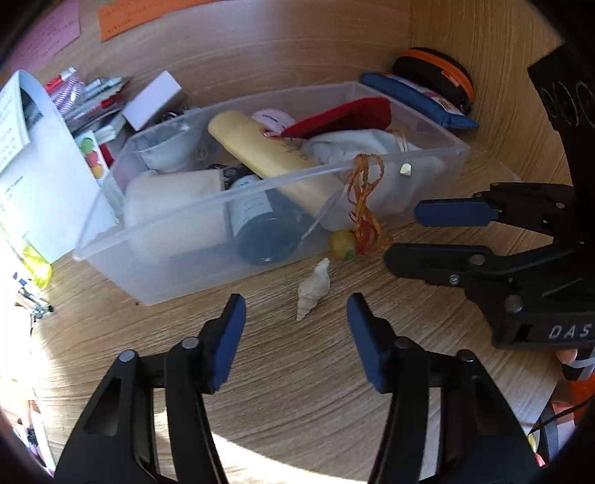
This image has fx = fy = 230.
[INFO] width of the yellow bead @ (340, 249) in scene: 1.8 centimetres
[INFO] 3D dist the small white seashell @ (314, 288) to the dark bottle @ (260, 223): 5.0 centimetres
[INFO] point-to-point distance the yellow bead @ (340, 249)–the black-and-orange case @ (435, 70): 34.7 centimetres
